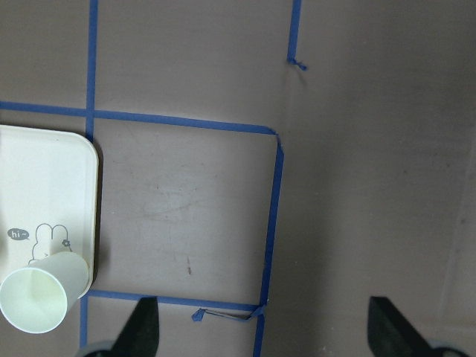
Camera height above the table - 435 mm
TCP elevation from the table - 285 mm
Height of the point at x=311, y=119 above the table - 0 mm
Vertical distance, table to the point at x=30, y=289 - 37 mm
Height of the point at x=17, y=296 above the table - 59 mm
